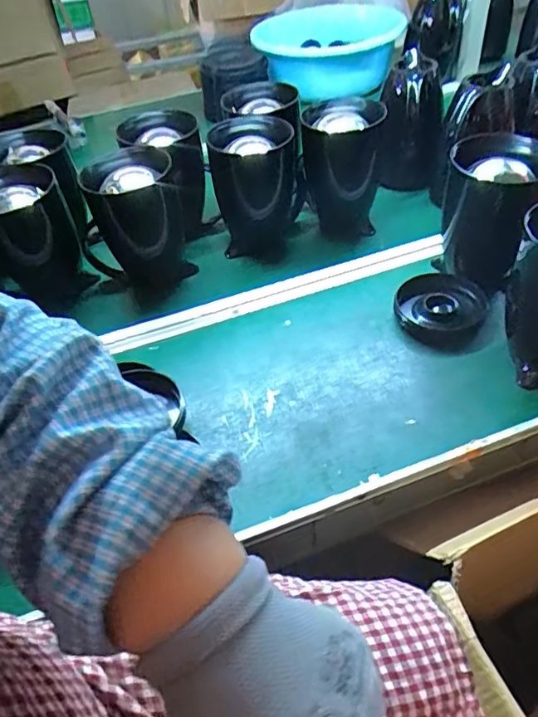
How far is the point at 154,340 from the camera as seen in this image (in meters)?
0.773

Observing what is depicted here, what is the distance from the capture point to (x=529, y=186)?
0.673 meters

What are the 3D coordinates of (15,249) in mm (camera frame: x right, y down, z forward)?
(-377, -162, 800)

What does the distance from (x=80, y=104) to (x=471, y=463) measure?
184.3 centimetres

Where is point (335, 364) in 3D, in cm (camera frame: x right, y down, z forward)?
(8.9, 0.8, 71.7)

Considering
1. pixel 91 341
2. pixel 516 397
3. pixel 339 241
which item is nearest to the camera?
pixel 91 341

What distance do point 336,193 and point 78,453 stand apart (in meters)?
0.814

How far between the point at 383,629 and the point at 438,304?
1.570ft

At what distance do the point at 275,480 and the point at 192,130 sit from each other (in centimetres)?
56.9

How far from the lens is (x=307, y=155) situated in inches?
34.32

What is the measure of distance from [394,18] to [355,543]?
163.4 cm

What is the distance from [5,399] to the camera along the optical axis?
23.1 centimetres

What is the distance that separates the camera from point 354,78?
1.294 metres

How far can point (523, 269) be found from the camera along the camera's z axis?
0.630 m

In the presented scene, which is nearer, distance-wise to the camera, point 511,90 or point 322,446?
point 322,446

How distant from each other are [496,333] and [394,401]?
0.573 ft

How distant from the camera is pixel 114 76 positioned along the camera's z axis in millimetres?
1868

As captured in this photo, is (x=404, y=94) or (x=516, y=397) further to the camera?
(x=404, y=94)

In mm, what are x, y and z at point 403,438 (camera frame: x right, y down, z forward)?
(157, 94, 628)

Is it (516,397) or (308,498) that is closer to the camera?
(308,498)

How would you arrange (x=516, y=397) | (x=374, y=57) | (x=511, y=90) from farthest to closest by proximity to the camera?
(x=374, y=57), (x=511, y=90), (x=516, y=397)

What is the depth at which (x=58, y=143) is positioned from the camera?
85.0 cm

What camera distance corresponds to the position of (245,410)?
26.45 inches
